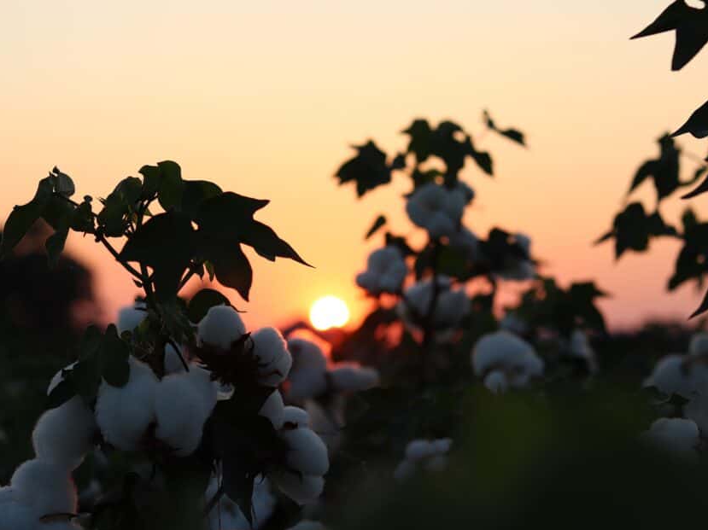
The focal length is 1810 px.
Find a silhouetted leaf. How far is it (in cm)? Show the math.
Position in the image: (365, 169)
Endpoints: (341, 183), (385, 154)
Size in the image = sqrt((385 - 341)**2 + (183 - 154)**2) = 53 px
True size ~ 5.0 cm
Distance from the camera = focal length * true size / size in the image = 1810 * 5.0 / 53 = 170.8 cm
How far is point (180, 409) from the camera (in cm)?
107.2
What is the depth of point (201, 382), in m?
1.096
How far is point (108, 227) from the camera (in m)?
1.121
